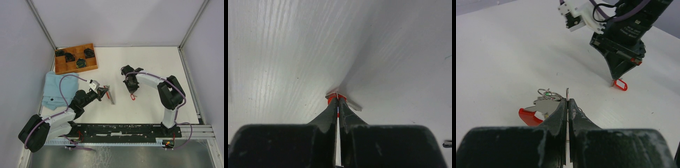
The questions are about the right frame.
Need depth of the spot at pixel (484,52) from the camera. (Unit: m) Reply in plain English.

About 0.363 m.

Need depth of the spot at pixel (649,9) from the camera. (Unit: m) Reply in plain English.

About 0.189 m.

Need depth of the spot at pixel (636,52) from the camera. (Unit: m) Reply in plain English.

About 0.235 m.

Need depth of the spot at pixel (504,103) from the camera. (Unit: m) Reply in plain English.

About 0.284 m.

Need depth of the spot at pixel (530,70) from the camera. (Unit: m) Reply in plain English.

About 0.346 m.

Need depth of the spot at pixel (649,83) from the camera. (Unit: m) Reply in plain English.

About 0.375 m.

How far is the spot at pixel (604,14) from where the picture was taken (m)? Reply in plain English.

I'd say 0.239 m.

